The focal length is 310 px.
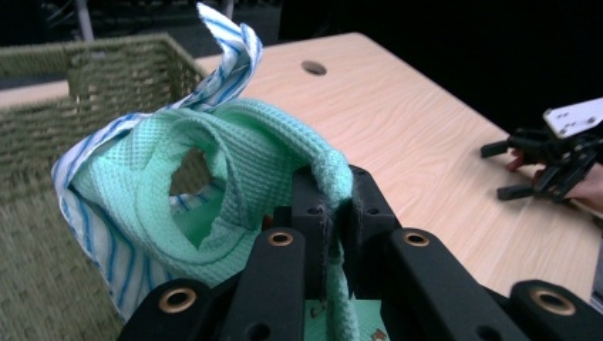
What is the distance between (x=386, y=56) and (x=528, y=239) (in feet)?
1.51

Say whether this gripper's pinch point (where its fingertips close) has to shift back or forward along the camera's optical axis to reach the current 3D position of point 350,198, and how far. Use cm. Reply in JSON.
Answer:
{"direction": "back", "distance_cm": 2.1}

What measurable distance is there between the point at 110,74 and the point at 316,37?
5.272 ft

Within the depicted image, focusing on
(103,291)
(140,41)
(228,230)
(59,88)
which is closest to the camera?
(228,230)

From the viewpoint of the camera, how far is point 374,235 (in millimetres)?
79

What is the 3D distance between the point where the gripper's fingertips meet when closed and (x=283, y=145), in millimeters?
25

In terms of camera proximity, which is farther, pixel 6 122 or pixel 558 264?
pixel 558 264

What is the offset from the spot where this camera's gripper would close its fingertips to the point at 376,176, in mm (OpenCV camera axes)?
(90, 1, 302)

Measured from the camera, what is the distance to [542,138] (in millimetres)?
472

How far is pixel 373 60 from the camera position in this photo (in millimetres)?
658

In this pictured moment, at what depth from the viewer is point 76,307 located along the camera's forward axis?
22.2 cm

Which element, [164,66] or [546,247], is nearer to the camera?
[164,66]

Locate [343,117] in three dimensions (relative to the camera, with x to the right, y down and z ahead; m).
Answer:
(0.066, -0.084, 0.487)

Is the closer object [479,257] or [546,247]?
[479,257]

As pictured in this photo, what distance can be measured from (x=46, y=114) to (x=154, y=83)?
0.305 feet

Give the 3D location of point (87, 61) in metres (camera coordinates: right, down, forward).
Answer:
(-0.179, -0.091, 0.255)

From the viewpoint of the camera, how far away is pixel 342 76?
575 mm

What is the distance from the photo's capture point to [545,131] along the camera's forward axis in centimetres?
47.2

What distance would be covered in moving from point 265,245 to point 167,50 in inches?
11.21

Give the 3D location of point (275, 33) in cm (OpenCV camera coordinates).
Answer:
(-18.0, -93.2, 208.8)

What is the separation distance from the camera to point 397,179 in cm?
42.3

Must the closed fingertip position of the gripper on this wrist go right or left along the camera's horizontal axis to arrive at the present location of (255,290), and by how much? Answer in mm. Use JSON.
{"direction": "left", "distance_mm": 18}

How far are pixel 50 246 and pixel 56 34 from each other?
1.71 meters

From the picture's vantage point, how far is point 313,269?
0.08 m

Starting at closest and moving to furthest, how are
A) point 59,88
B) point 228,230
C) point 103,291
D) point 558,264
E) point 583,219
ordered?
1. point 228,230
2. point 103,291
3. point 59,88
4. point 558,264
5. point 583,219

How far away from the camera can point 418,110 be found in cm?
57.2

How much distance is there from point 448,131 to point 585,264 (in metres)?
0.27
